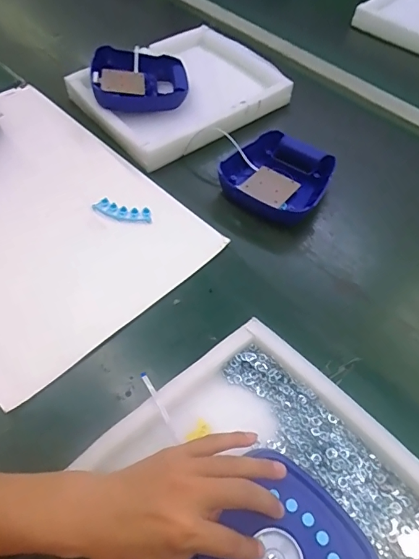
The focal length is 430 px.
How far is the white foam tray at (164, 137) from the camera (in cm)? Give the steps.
Endpoints: (65, 77), (292, 87)
True size ≈ 45.2 cm
Size in pixels = sqrt((292 - 65)^2 + (87 - 77)^2) = 227 px
Distance from the camera = focal length * true size / size in pixels = 430 * 45.2 / 227 = 85.6 cm
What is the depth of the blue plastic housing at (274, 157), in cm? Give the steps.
Endpoints: (221, 161), (315, 206)
True size ≈ 17.8 cm
Size in pixels = sqrt((315 - 221)^2 + (206 - 161)^2) = 104 px
Distance from the camera = focal length * true size / size in pixels = 430 * 17.8 / 104 = 73.6 cm
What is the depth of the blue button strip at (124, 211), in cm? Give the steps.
Endpoints: (92, 204), (151, 219)
True size ≈ 9.7 cm
Size in pixels = sqrt((151 - 92)^2 + (219 - 204)^2) = 61 px
Distance from the camera = focal length * true size / size in pixels = 430 * 9.7 / 61 = 68.4 cm
